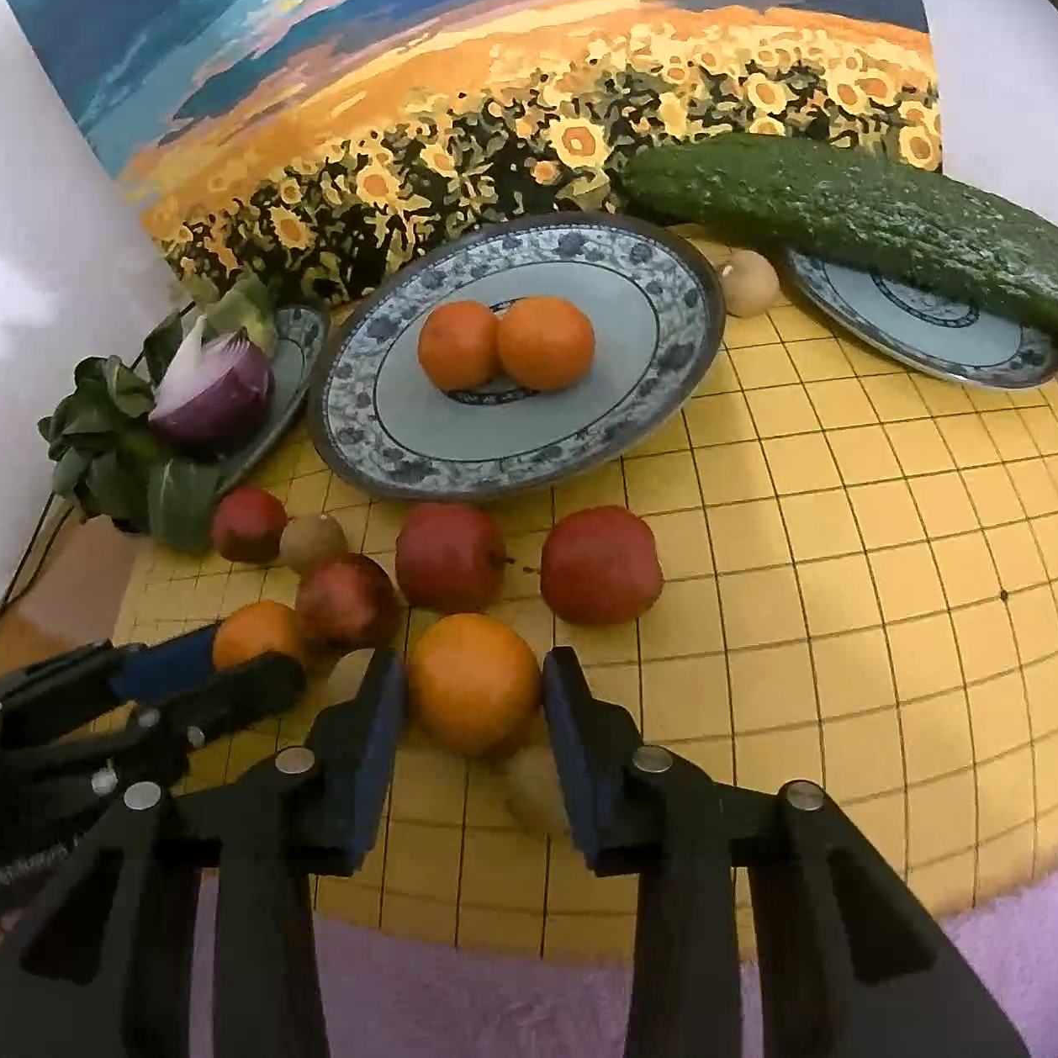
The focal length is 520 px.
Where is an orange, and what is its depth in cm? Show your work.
Pixel: (548, 346)
Opposite edges: (497, 343), (595, 343)
Apparent span = 595 - 497 = 98 px
Actual span ≈ 3.3 cm
Depth = focal length * actual span / apparent span = 520 * 3.3 / 98 = 17.5 cm
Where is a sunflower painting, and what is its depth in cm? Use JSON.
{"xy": [305, 125], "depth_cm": 20.3}
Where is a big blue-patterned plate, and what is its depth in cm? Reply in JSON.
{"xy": [403, 441], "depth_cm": 19.7}
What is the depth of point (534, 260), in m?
0.230
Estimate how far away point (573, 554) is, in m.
0.123
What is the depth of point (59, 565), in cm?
30.4
